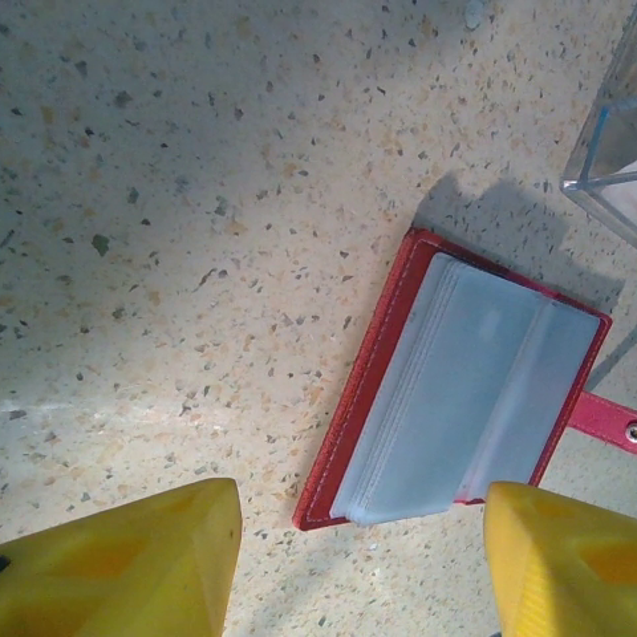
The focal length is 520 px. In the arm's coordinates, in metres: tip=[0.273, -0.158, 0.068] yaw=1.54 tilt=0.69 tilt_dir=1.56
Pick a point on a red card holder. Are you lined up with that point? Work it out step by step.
Red card holder: at (636, 431)
Where the gripper would land if lowered vertically: (218, 372)
Gap right in the image ~ 0.203 m
Gap up in the image ~ -0.100 m
Image right, in the arm's axes = (cos(yaw), sin(yaw)) = (cos(1.54), sin(1.54)) = (0.031, 1.000)
Image up, in the arm's axes = (-sin(yaw), cos(yaw)) = (-1.000, 0.031)
Move = gap right * image right + gap up * image up = 0.203 * (0.031, 1.000) + (-0.100) * (-1.000, 0.031) = (0.106, 0.200) m
Goal = tip + move = (0.273, -0.158) + (0.106, 0.200) = (0.379, 0.042) m
Length of the move = sqrt(0.106**2 + 0.200**2) = 0.226 m
Lined up (within 0.02 m)? 0.226 >= 0.02, so no
